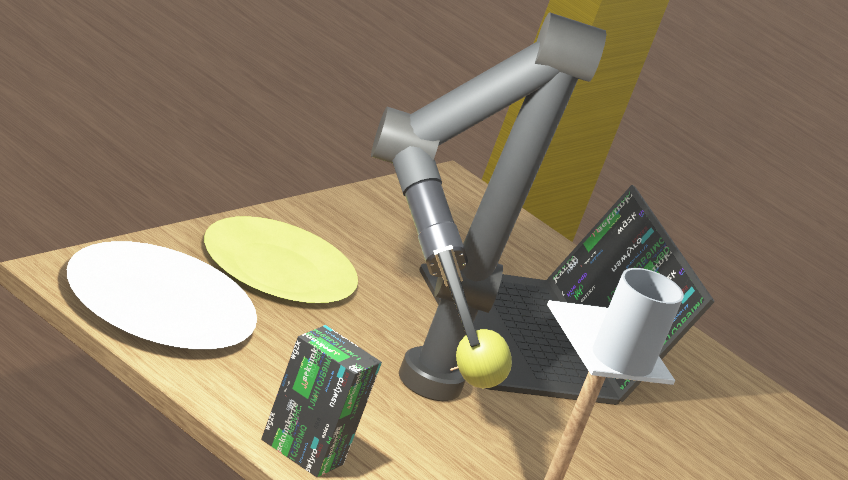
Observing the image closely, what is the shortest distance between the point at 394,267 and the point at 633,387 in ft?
1.336

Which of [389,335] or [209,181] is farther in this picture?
[209,181]

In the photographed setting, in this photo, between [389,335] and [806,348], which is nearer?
[389,335]

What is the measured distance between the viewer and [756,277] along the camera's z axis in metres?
6.329

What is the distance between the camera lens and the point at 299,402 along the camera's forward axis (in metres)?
3.648

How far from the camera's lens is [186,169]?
231.64 inches

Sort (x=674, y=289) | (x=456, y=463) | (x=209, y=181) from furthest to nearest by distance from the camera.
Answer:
(x=209, y=181)
(x=456, y=463)
(x=674, y=289)

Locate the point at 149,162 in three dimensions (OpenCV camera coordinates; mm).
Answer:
(-553, -156, 5857)

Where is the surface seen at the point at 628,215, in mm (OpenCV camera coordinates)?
(300, -36, 4261)

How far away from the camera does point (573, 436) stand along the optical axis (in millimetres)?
3601

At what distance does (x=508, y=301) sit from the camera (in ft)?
13.881

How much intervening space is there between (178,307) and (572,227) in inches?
59.39

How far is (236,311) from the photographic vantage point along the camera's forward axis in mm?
3934

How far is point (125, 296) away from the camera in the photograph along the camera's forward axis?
389.4cm

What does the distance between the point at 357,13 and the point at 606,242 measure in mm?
2714

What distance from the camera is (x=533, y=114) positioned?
145.28 inches

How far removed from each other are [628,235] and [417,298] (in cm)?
32.7
